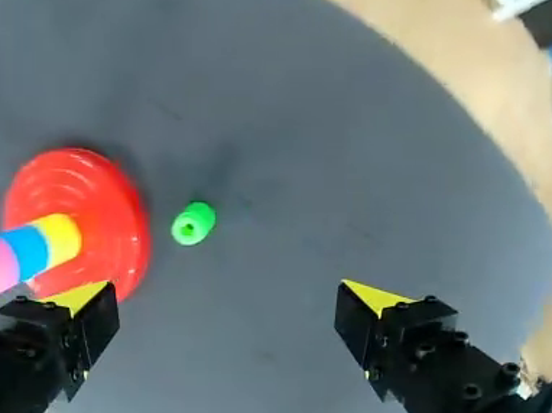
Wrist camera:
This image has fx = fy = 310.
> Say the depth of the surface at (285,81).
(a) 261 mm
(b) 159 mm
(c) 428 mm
(a)
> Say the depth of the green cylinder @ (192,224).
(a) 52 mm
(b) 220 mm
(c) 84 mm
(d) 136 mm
(b)
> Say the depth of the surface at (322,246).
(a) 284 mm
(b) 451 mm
(a)
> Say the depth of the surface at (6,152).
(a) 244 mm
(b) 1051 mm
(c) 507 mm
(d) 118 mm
(a)
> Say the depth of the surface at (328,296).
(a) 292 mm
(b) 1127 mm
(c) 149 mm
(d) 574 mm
(a)
